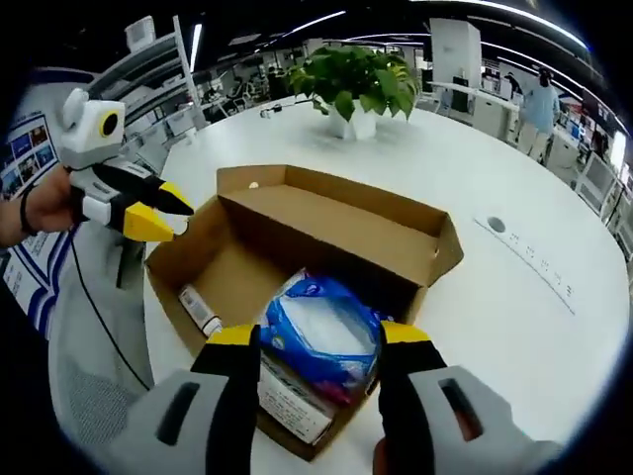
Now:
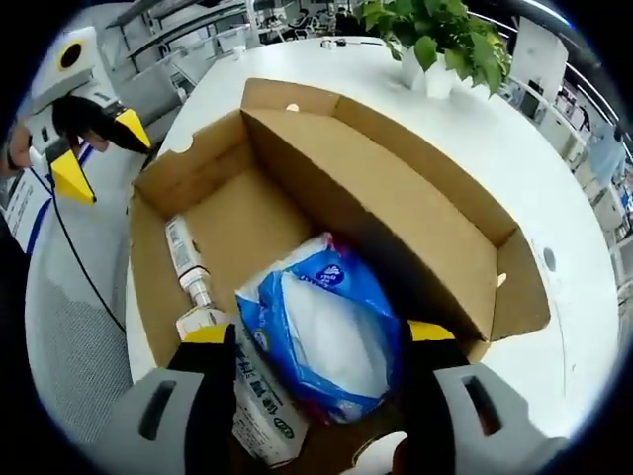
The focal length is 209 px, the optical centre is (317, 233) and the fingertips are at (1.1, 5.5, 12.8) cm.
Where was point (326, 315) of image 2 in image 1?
[315, 315]
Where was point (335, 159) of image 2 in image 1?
[294, 217]
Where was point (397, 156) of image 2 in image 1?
[339, 201]
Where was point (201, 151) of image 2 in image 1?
[195, 231]
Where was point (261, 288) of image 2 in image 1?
[268, 312]
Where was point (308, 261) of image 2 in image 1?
[294, 287]
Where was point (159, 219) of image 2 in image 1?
[172, 290]
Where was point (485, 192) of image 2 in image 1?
[413, 202]
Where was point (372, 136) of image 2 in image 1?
[318, 191]
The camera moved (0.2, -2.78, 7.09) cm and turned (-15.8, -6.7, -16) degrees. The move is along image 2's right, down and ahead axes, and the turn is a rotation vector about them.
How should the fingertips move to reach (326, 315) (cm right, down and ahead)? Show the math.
In image 1: (315, 315)
Lens distortion: small
Corrected for the turn = (315, 315) rotated by (15.8, 6.7, 16) degrees = (325, 254)
Disparity in y = 254 − 315 = -61 px
Pixels from centre = 254 − 233 = 21 px
Depth = (focal length × move down − pixels from centre × move ahead) ÷ disparity = (209 × (-2.78) − 21 × 7.09) ÷ (-61) = (-581.02 − 148.89) ÷ (-61) = -729.91 ÷ (-61) = 12.0 cm
Right of the camera ≈ 0.5 cm
Down from the camera ≈ 5.0 cm
Offset = (right, down, depth) − fingertips = (0.5, 5.0, 12.0) − (1.1, 5.5, 12.8) = (-0.6, -0.5, -0.8) cm
If I closed now, would that point be between the fingertips? yes
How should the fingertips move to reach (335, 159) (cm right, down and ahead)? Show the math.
In image 1: (294, 217)
Lens distortion: small
Corrected for the turn = (294, 217) rotated by (15.8, 6.7, 16) degrees = (332, 154)
Disparity in y = 154 − 159 = -5 px, too small to triangulate
Depth ≈ 14.9 cm
Right of the camera ≈ 1.4 cm
Down from the camera ≈ -5.5 cm
Offset = (right, down, depth) − fingertips = (1.4, -5.5, 14.9) − (1.1, 5.5, 12.8) = (0.3, -11.0, 2.1) cm
If I closed now, would that point be between the fingertips? no
